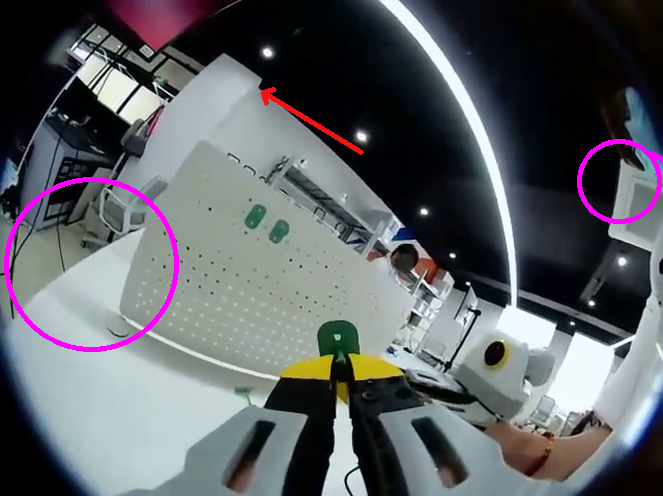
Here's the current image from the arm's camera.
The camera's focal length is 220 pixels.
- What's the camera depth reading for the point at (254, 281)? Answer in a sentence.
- That's 0.39 meters.
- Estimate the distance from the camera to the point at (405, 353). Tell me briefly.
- Approximately 1.86 meters.
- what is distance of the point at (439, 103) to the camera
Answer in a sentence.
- That's 1.73 meters.
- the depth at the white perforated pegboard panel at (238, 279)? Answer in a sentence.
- That's 0.37 meters.
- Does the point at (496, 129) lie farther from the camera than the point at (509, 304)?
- Nope
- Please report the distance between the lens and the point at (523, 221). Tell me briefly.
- Close to 2.35 meters.
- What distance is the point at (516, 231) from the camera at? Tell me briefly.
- Around 2.62 meters.
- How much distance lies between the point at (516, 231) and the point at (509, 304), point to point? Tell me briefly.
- Looks like 3.14 meters.
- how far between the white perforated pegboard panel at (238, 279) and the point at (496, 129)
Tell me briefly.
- Around 2.57 meters, point to point.
